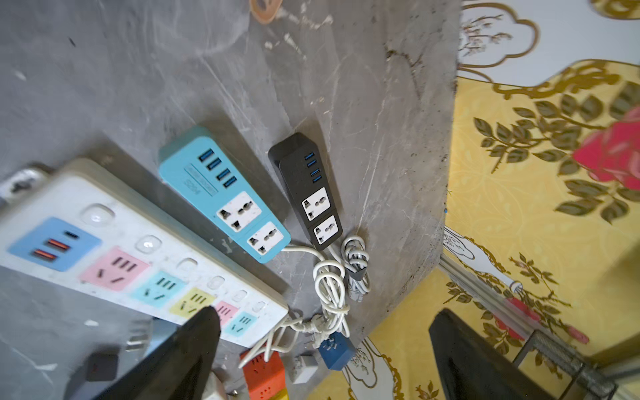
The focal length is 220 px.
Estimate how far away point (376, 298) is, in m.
0.57
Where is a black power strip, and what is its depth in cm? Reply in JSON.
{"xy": [294, 156], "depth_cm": 22.9}
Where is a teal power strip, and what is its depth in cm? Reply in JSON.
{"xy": [198, 171], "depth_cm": 18.7}
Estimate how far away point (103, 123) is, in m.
0.16
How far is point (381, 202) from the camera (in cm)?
40.0
